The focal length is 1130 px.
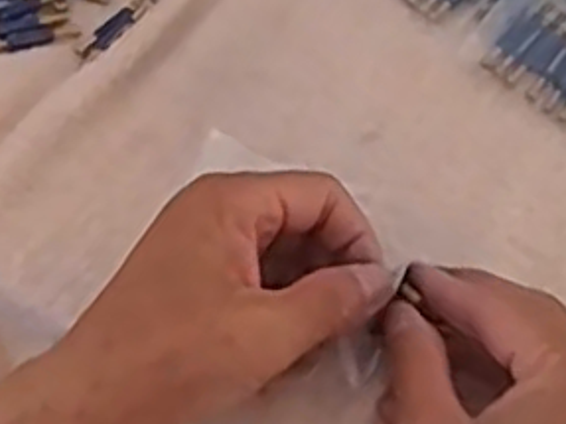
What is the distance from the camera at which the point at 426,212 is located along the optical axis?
421 millimetres

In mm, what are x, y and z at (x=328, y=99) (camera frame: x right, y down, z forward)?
(18, -45, 445)

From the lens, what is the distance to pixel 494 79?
1.477 feet

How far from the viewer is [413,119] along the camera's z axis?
44.3cm

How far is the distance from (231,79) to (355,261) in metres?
0.11

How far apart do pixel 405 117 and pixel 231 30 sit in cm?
7.9

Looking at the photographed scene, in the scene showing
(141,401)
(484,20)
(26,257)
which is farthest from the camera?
(484,20)

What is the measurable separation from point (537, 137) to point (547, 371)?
0.444 feet

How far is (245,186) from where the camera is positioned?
35.8 centimetres

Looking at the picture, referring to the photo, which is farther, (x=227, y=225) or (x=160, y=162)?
(x=160, y=162)

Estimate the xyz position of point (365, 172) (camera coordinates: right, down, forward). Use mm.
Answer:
(32, -15, 429)

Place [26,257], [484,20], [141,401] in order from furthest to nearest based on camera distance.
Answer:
[484,20], [26,257], [141,401]

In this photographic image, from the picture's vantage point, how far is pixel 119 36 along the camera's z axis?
0.45 metres

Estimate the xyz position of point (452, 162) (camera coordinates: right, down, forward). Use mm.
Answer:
(66, -19, 434)

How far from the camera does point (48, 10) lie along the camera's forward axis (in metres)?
0.46

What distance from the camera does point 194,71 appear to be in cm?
44.5

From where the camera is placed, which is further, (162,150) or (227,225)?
(162,150)

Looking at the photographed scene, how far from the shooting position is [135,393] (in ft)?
1.07

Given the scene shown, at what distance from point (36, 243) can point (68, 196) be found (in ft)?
0.07

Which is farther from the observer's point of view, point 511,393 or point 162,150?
point 162,150

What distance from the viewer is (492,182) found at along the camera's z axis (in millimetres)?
431

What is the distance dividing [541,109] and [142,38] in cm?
16.2

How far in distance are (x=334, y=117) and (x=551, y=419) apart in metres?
0.16
